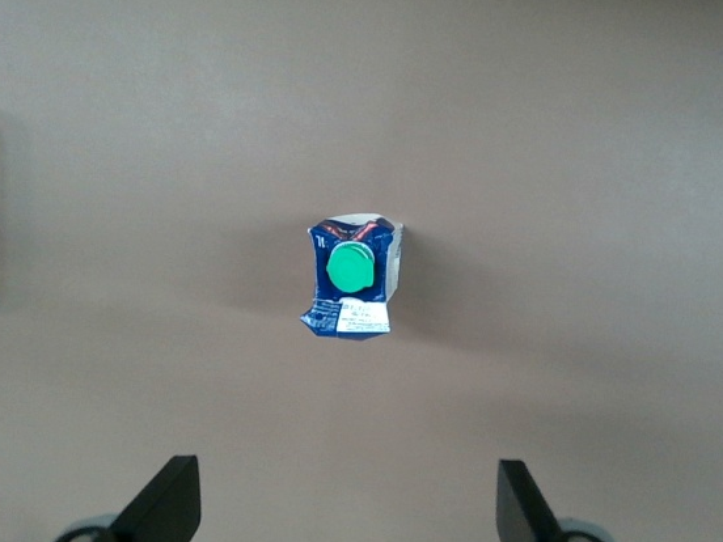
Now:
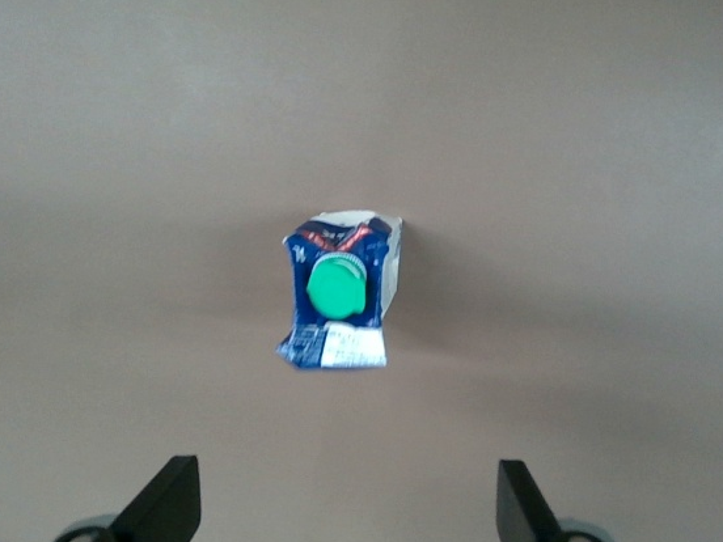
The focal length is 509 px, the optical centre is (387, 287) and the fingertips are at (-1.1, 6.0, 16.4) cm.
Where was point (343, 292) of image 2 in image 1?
[356, 271]
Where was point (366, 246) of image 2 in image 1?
[374, 236]
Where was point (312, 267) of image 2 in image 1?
[331, 252]
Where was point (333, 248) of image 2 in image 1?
[347, 238]
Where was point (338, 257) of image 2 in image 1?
[352, 244]
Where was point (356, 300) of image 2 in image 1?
[366, 278]
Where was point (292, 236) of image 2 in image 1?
[314, 227]
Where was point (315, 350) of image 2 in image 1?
[331, 319]
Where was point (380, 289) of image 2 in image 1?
[385, 273]
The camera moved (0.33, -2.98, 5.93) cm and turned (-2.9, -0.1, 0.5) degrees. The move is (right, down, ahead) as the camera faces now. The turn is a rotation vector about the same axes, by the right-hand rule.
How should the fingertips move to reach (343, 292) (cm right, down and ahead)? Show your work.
Match in image 1: (356, 271)
Lens distortion: small
With the camera's turn undone = (356, 271) rotated by (2.9, 0.1, -0.5) degrees = (357, 245)
Parallax in y = 245 - 292 = -47 px
Pixels from centre = 245 - 287 = -42 px
Depth = (focal length · move down - pixels from centre · move ahead) / parallax = (509 · (-2.98) - (-42) · 5.93) / (-47) = (-1516.82 - (-249.06)) / (-47) = -1267.76 / (-47) = 27.0 cm
Right of the camera = (x - centre x) · depth / focal length = (343 - 387) · 27.0 / 509 = -2.3 cm
Down from the camera = (y - centre y) · depth / focal length = (292 - 287) · 27.0 / 509 = 0.3 cm
From the fingertips = (right, down, depth) - fingertips = (-2.3, 0.3, 27.0) - (-1.1, 6.0, 16.4) = (-1.2, -5.7, 10.6) cm
Between the fingers? no
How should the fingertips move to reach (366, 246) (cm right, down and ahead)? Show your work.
Match in image 1: (374, 236)
Lens distortion: small
With the camera's turn undone = (374, 236) rotated by (2.9, 0.1, -0.5) degrees = (374, 210)
Parallax in y = 210 - 246 = -36 px
Pixels from centre = 210 - 287 = -77 px
Depth = (focal length · move down - pixels from centre · move ahead) / parallax = (509 · (-2.98) - (-77) · 5.93) / (-36) = (-1516.82 - (-456.61)) / (-36) = -1060.21 / (-36) = 29.5 cm
Right of the camera = (x - centre x) · depth / focal length = (366 - 387) · 29.5 / 509 = -1.2 cm
Down from the camera = (y - centre y) · depth / focal length = (246 - 287) · 29.5 / 509 = -2.4 cm
From the fingertips = (right, down, depth) - fingertips = (-1.2, -2.4, 29.5) - (-1.1, 6.0, 16.4) = (-0.1, -8.4, 13.1) cm
Between the fingers? no
